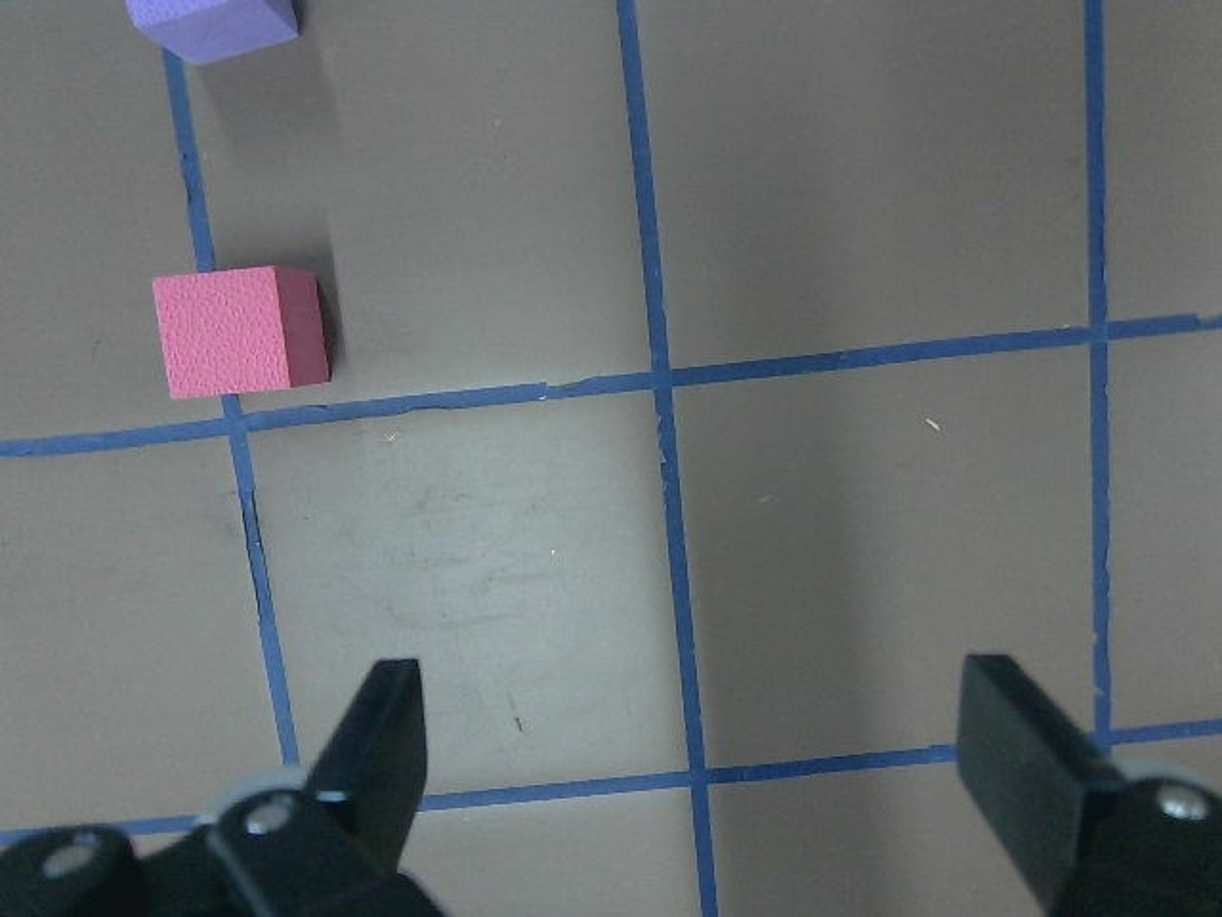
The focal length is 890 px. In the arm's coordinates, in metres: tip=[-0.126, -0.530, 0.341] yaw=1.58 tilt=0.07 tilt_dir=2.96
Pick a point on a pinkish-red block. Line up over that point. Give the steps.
Pinkish-red block: at (239, 333)
Where the gripper would land: (654, 439)
Error right in the image ≈ -0.200 m
Error up in the image ≈ 0.062 m
Image right, in the arm's axes = (cos(yaw), sin(yaw)) = (cos(1.58), sin(1.58)) = (-0.009, 1.000)
Image up, in the arm's axes = (-sin(yaw), cos(yaw)) = (-1.000, -0.009)
Move = error right × image right + error up × image up = -0.200 × (-0.009, 1.000) + 0.062 × (-1.000, -0.009) = (-0.060, -0.201) m
New position = tip + move = (-0.126, -0.530) + (-0.060, -0.201) = (-0.186, -0.731) m
Distance to move = √((-0.060)² + (-0.201)²) = 0.210 m
Lined up before the move (within 0.02 m)? 0.210 ≥ 0.02, so no
